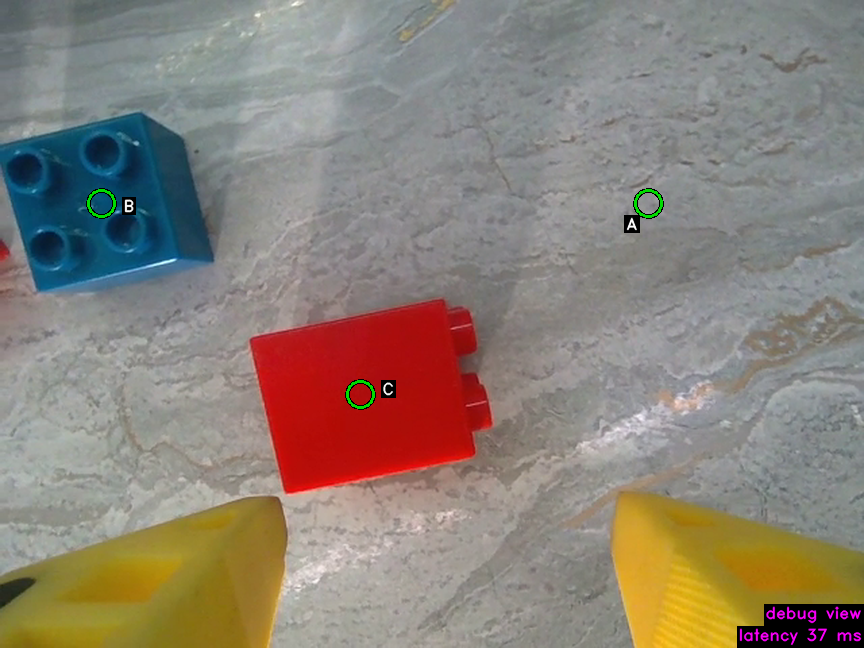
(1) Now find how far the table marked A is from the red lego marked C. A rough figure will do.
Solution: 9 cm
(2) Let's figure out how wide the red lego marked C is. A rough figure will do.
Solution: 4 cm
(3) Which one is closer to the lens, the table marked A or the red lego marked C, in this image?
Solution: the red lego
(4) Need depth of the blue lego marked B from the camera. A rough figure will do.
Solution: 11 cm
